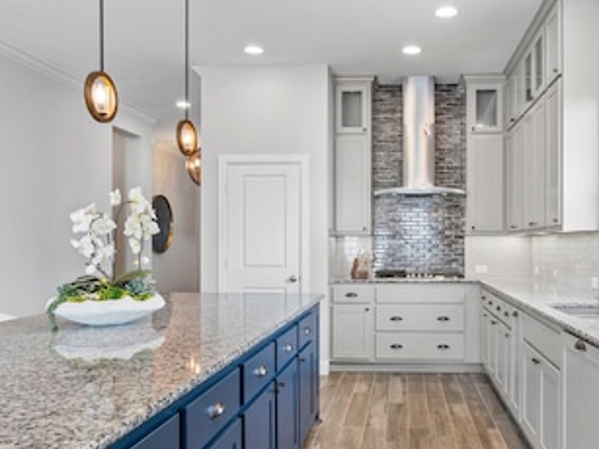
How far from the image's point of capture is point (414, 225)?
5.86 meters

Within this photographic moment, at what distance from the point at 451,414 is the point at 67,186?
459 cm

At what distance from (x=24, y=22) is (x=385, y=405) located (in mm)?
4105

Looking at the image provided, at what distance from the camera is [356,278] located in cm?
573

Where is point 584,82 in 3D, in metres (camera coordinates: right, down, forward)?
(1.85, -0.91, 3.45)

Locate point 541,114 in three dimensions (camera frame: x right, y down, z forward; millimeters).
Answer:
(1820, -824, 4032)

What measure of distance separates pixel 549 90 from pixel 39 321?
340 cm

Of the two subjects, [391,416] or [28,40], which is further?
[28,40]

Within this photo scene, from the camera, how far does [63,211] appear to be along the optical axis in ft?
20.6

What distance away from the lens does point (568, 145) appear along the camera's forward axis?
3.46 metres

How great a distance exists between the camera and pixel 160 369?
60.4 inches

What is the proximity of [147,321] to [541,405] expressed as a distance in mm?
1988

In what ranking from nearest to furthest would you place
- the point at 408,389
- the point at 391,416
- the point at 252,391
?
the point at 252,391
the point at 391,416
the point at 408,389

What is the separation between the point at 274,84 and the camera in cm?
562

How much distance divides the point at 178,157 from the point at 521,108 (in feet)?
20.7

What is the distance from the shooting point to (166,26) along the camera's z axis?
4759 mm

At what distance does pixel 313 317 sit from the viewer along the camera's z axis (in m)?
3.60

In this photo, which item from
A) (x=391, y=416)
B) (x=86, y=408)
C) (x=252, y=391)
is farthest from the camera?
(x=391, y=416)

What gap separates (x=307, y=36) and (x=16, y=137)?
2842 mm

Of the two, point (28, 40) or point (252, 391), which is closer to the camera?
point (252, 391)

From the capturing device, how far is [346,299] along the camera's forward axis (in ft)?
17.7

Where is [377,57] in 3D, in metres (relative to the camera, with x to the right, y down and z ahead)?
(0.75, -1.53, 5.21)
